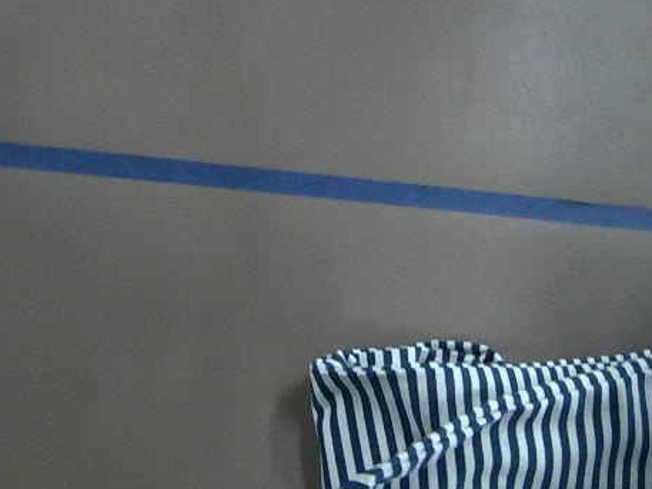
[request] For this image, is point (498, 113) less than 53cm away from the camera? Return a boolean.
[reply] True
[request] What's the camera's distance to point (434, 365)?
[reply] 23.1cm
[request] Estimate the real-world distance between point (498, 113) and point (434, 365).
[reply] 11.3cm
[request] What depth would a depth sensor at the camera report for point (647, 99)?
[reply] 28.3cm
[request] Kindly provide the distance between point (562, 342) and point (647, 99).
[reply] 11.6cm
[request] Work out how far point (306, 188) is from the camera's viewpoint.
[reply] 26.2cm
